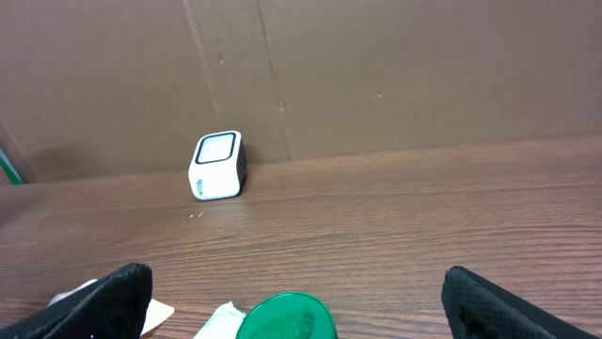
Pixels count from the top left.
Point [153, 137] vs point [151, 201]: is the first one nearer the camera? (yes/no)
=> No.
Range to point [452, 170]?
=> Approximately 499 millimeters.
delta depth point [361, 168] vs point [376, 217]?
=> Approximately 144 millimeters.
